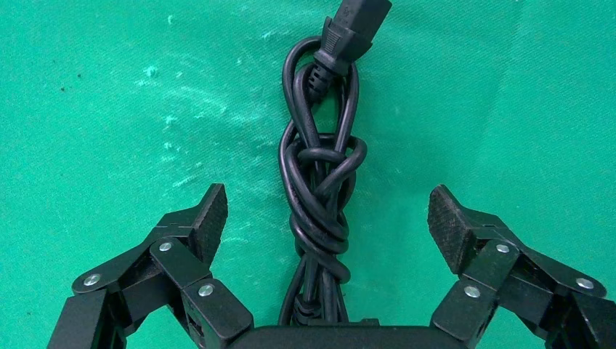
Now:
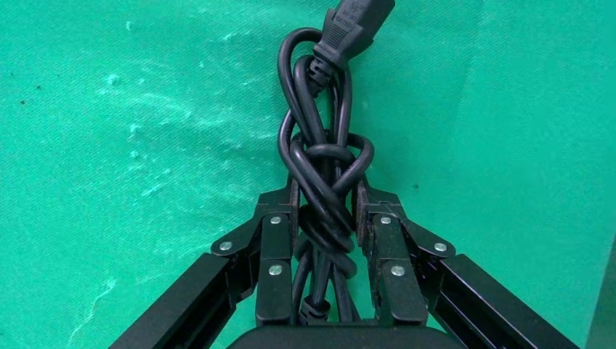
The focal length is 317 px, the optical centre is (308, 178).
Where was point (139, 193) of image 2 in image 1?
[170, 183]
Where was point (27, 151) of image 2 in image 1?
[64, 137]
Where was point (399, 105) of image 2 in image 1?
[431, 111]
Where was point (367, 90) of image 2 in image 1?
[400, 95]
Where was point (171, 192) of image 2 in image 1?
[201, 184]
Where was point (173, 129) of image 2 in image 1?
[207, 123]
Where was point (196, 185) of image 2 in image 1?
[226, 179]
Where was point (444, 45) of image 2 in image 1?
[479, 54]
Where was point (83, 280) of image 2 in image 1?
hidden
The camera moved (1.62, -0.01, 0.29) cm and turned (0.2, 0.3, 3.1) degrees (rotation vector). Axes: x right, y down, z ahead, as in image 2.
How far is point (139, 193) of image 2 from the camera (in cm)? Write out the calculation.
Same point in image 1: (170, 183)
Lens distortion: small
With the camera's turn undone = (170, 183) rotated by (-0.2, -0.3, -3.1) degrees = (169, 192)
Parallax in x = 169 − 139 = 30 px
Pixels from centre = 169 − 308 = -139 px
Depth = (focal length × move right − pixels from centre × move ahead) ÷ parallax = (317 × 1.62 − (-139) × 0.29) ÷ 30 = (513.54 − (-40.31)) ÷ 30 = 553.85 ÷ 30 = 18.5 cm
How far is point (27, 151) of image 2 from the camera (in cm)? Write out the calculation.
Same point in image 1: (64, 137)
Lens distortion: small
With the camera's turn undone = (64, 137) rotated by (-0.2, -0.3, -3.1) degrees = (60, 151)
Parallax in x = 60 − 27 = 33 px
Pixels from centre = 60 − 308 = -248 px
Depth = (focal length × move right − pixels from centre × move ahead) ÷ parallax = (317 × 1.62 − (-248) × 0.29) ÷ 33 = (513.54 − (-71.92)) ÷ 33 = 585.46 ÷ 33 = 17.7 cm
